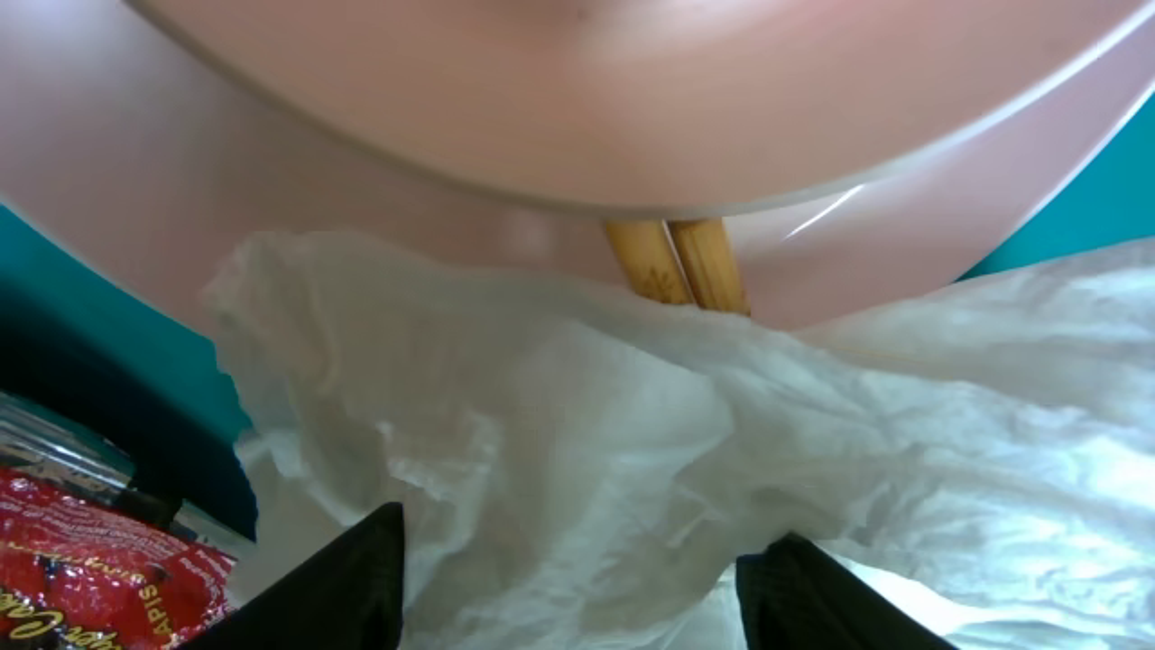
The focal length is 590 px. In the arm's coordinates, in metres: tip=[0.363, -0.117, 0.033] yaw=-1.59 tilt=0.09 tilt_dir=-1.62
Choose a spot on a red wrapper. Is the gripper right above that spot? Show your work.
Red wrapper: pixel (110, 587)
Spot straight below the gripper: (573, 534)
Offset right in the picture ~ -0.098 m
Offset up in the picture ~ -0.036 m
Picture right, in the arm's axes = (cos(yaw), sin(yaw)) = (cos(-1.59), sin(-1.59)) = (-0.019, -1.000)
Picture up, in the arm's axes = (-sin(yaw), cos(yaw)) = (1.000, -0.019)
Move = offset right * picture right + offset up * picture up = -0.098 * (-0.019, -1.000) + (-0.036) * (1.000, -0.019) = (-0.034, 0.099) m
Target = tip + move = (0.363, -0.117) + (-0.034, 0.099) = (0.329, -0.018) m
Length of the move = sqrt((-0.034)**2 + 0.099**2) = 0.105 m
Lined up (within 0.02 m)? 0.105 >= 0.02, so no
